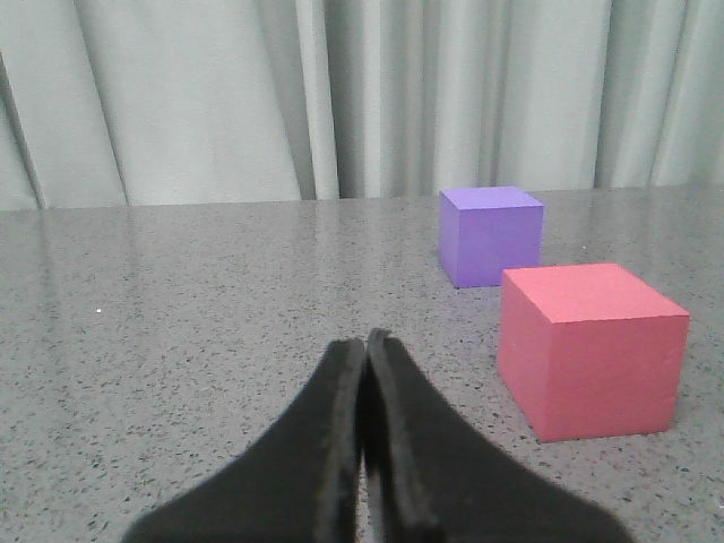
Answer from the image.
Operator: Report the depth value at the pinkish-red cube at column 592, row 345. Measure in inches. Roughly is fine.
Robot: 9
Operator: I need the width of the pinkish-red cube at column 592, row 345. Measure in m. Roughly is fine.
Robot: 0.08
